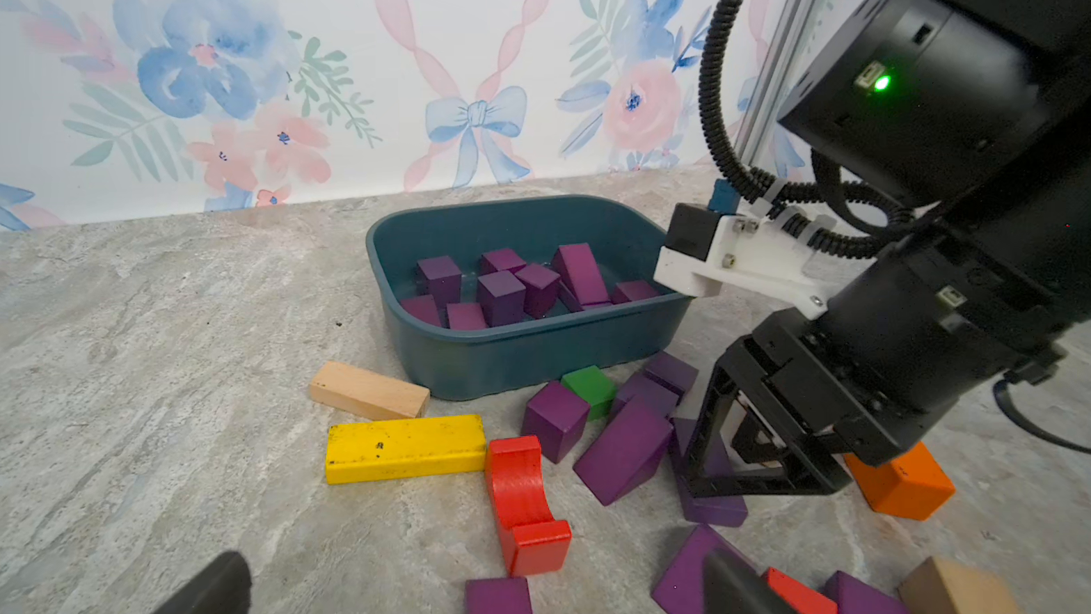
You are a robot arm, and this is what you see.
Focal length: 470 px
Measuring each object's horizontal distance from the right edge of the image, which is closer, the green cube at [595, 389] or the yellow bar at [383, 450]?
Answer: the green cube
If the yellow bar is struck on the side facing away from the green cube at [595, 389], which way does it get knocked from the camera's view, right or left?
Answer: right
